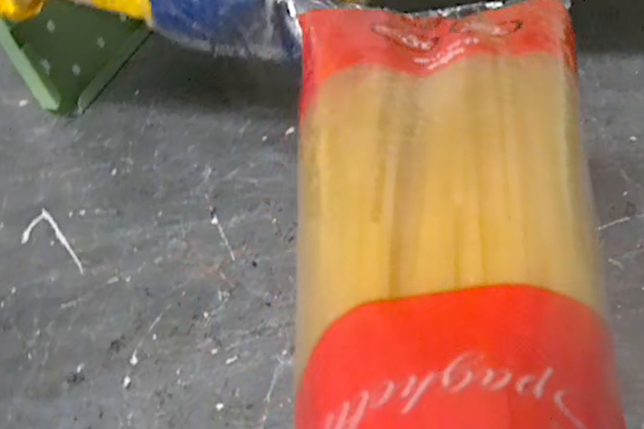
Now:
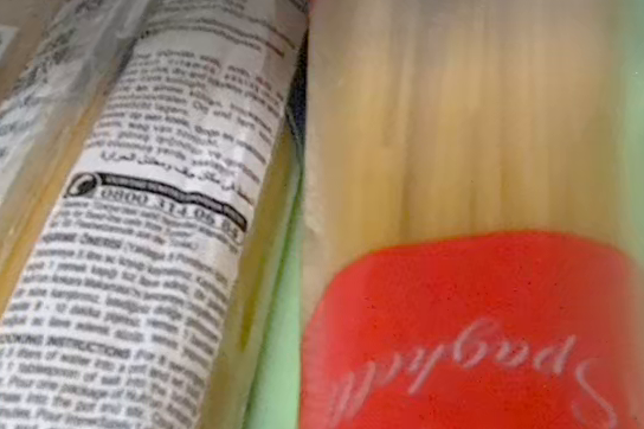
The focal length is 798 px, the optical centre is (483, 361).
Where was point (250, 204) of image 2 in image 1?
out of view
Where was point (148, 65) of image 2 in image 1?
out of view
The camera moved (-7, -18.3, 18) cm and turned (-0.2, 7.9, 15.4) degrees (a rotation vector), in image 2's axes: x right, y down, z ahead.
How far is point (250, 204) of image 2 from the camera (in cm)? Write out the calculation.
Same point in image 1: out of view, so can't triangulate
Depth by eye ~ 17.2 cm
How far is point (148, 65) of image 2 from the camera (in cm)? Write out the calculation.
Same point in image 1: out of view, so can't triangulate
Depth by eye ~ 18.2 cm
